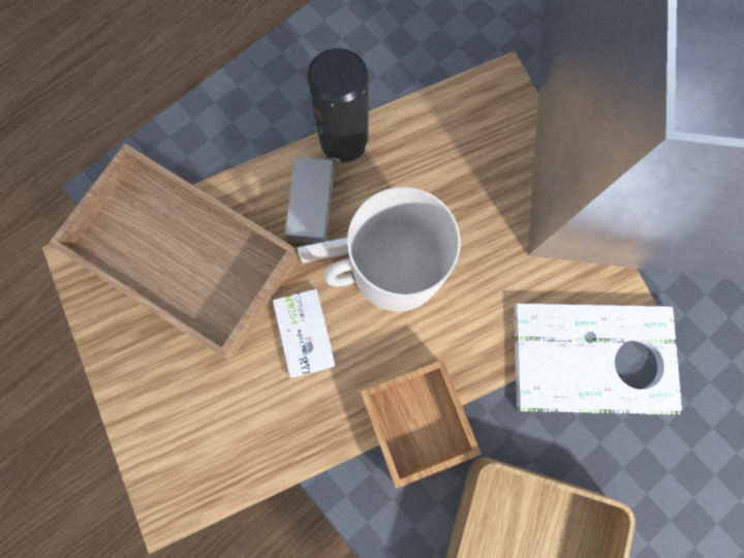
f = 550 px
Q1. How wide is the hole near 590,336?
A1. approximately 0.013 metres

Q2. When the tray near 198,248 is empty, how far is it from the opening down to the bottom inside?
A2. approximately 0.026 metres

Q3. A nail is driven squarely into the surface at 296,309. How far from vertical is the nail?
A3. approximately 0°

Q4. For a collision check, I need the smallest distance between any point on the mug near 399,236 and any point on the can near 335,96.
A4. approximately 0.078 metres

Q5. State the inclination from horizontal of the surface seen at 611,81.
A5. approximately 90°

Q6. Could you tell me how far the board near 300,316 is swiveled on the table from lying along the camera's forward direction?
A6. approximately 16°

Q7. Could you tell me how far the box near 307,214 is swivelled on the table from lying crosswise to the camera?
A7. approximately 85°

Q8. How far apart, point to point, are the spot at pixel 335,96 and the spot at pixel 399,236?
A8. approximately 0.166 metres

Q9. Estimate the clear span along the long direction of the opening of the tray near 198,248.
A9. approximately 0.199 metres

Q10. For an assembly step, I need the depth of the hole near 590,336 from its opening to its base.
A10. approximately 0.007 metres

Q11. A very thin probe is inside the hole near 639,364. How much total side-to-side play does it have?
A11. approximately 0.050 metres

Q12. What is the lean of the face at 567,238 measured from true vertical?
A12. approximately 0°

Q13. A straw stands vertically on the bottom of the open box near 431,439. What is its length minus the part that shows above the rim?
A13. approximately 0.026 metres

